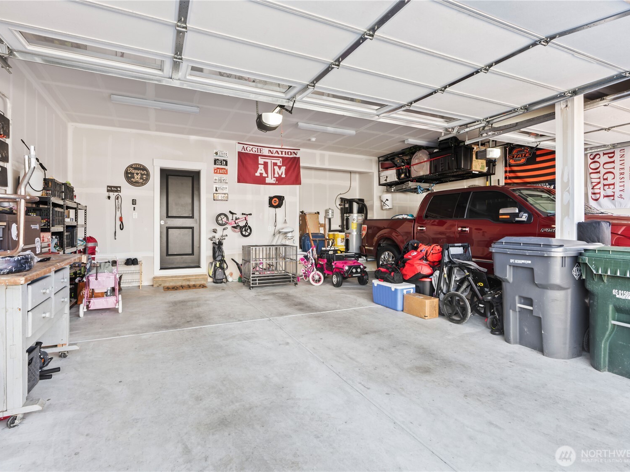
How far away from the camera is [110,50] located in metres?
2.98

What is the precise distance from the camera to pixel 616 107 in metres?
4.11

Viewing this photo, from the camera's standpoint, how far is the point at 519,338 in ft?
10.3

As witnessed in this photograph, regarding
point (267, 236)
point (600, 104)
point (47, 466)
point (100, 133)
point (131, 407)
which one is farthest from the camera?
point (267, 236)

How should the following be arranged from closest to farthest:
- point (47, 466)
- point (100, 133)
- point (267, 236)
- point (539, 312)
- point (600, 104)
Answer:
1. point (47, 466)
2. point (539, 312)
3. point (600, 104)
4. point (100, 133)
5. point (267, 236)

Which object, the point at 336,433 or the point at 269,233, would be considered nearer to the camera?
the point at 336,433

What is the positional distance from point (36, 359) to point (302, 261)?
4.78m

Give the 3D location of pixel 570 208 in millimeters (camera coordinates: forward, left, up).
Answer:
(3573, -2856, 313)

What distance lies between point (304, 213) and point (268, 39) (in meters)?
5.87

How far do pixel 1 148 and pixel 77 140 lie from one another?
9.82 ft

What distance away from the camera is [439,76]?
3199 mm

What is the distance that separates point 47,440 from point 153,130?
19.0 feet

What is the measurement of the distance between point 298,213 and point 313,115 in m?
2.89

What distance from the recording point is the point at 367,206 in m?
8.83

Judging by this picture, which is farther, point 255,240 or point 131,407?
point 255,240

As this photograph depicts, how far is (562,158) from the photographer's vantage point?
371cm

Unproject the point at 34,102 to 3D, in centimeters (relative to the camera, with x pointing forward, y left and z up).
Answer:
(395, 375, 178)

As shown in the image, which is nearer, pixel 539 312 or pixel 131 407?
pixel 131 407

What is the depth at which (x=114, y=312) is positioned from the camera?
411 cm

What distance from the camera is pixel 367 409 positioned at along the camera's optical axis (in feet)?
6.50

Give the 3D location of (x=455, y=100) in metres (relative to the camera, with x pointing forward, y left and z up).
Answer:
(3.82, -1.70, 1.65)

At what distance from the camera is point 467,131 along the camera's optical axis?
4.88m

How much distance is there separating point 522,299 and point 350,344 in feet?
5.70
